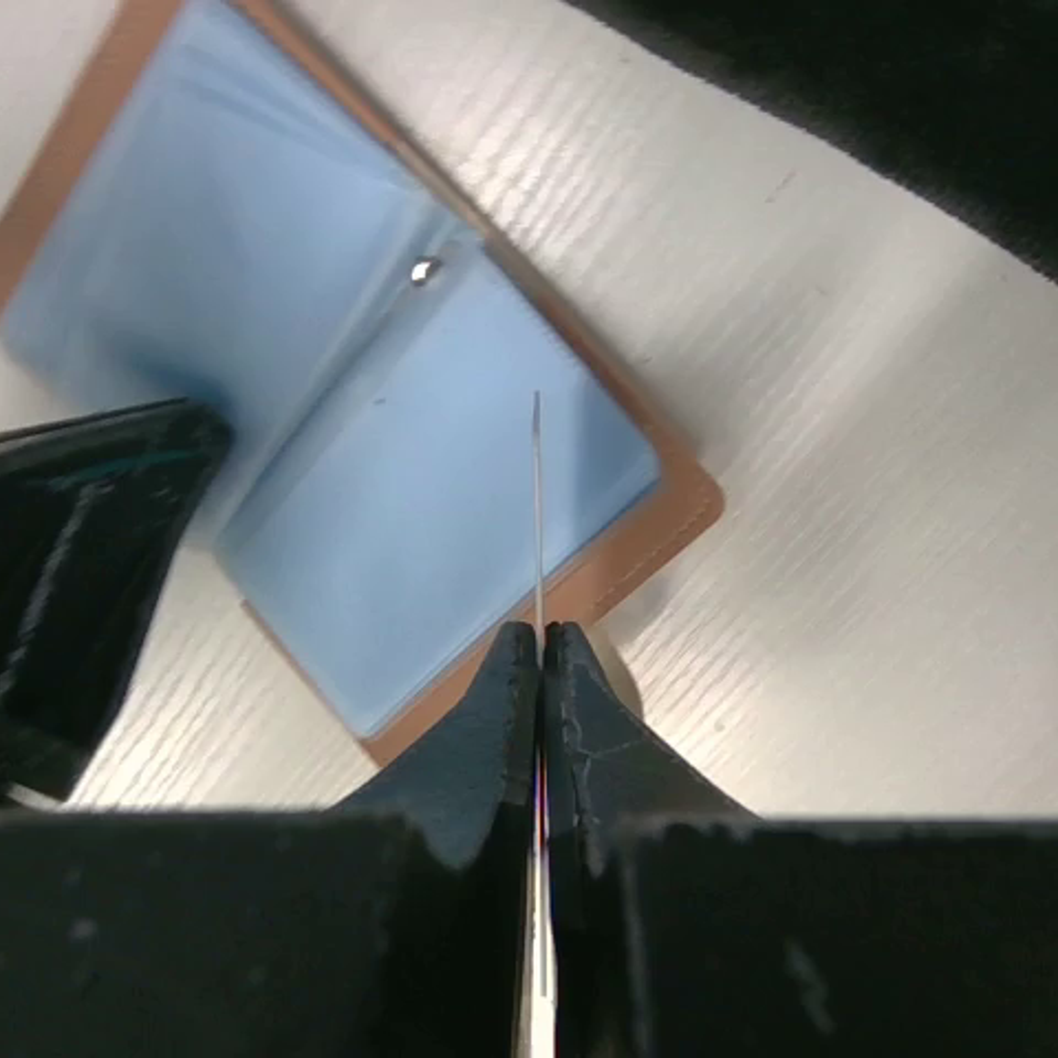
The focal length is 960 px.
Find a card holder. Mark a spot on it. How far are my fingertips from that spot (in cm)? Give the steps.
Where the fingertips would meet: pixel (540, 640), depth ≈ 15.0 cm
Card holder: pixel (241, 258), depth ≈ 21.0 cm
Forward = object depth - fingertip depth = 21.0 - 15.0 = 6.0 cm
Right of the fingertips ≈ -6.7 cm
Down from the fingertips ≈ -7.7 cm
Straight-line distance = sqrt(forward^2 + right^2 + down^2) = sqrt(6.0^2 + (-6.7)^2 + (-7.7)^2) = 11.8 cm
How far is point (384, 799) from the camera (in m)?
0.08
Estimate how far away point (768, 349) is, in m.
0.19
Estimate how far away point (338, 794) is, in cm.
25.1
